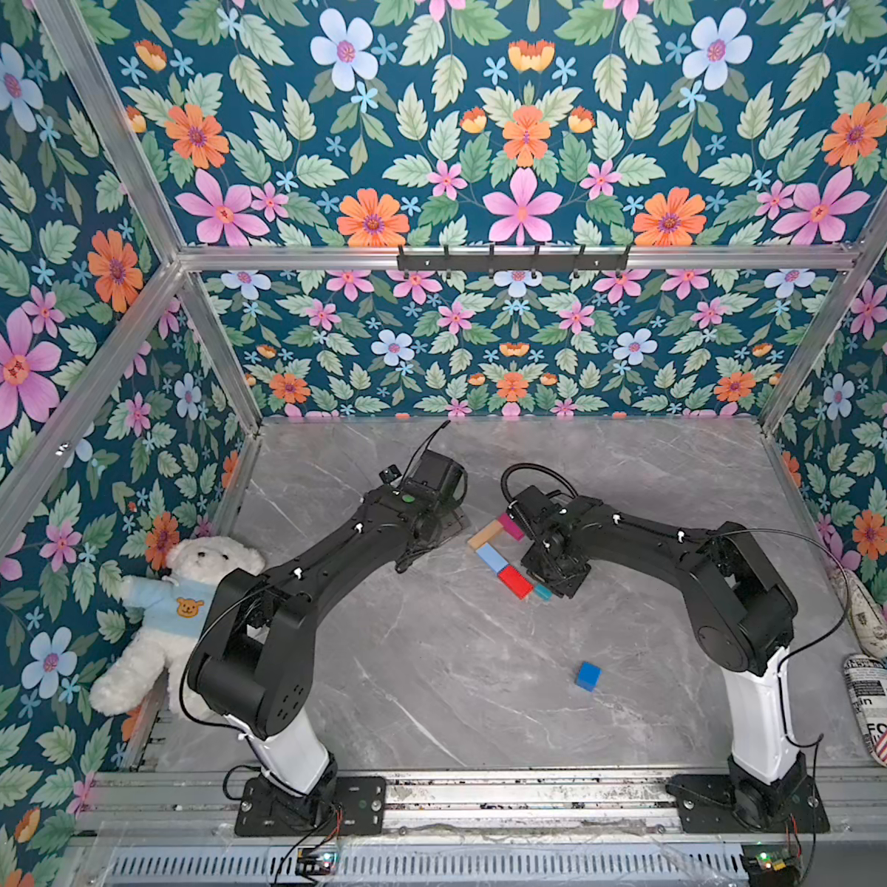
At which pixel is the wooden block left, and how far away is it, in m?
(475, 543), 1.014 m
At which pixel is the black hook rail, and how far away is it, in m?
(492, 262), 0.933 m
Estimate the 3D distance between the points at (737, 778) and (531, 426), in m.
0.756
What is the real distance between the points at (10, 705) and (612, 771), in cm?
78.7
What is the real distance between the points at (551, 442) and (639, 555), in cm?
60.2
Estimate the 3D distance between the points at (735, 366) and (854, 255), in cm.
28.7
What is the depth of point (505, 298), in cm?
103.5
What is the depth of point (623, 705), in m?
0.840
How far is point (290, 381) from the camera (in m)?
1.188
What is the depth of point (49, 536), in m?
0.710
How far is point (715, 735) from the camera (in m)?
0.817
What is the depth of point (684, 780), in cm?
76.7
